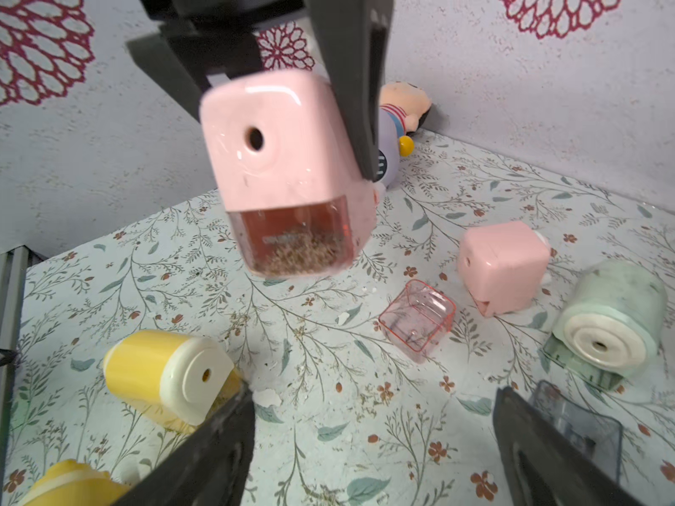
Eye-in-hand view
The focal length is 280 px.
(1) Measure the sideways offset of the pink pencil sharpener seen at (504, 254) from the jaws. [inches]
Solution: right: 4.4
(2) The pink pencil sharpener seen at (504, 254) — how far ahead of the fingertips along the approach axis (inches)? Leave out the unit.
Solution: 6.3
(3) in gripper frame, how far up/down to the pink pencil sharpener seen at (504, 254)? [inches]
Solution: down: 1.1
